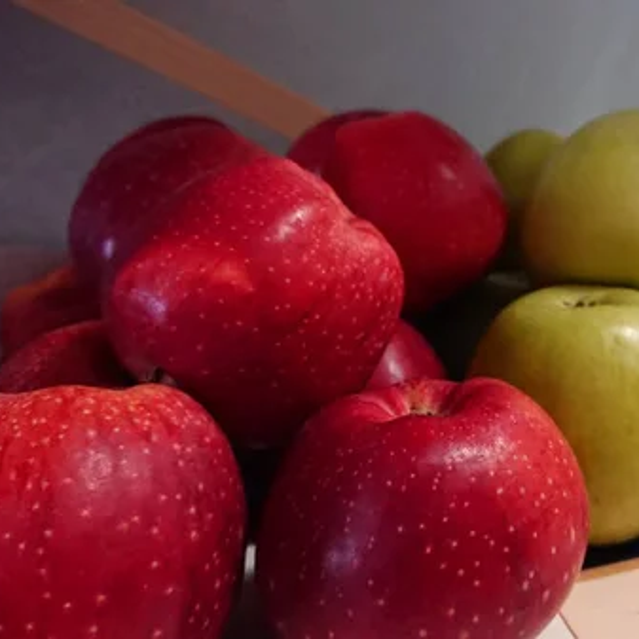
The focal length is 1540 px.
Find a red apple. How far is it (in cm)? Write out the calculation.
Pixel: (256, 300)
Edge pixels: (109, 330), (397, 266)
Span in the image = sqrt((397 - 109)**2 + (330 - 266)**2) = 295 px
Actual span ~ 7.7 cm
Distance from the camera = focal length * actual span / span in the image = 1540 * 7.7 / 295 = 40.2 cm
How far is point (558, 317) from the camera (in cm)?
48.3
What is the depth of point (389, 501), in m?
0.384
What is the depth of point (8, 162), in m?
0.641
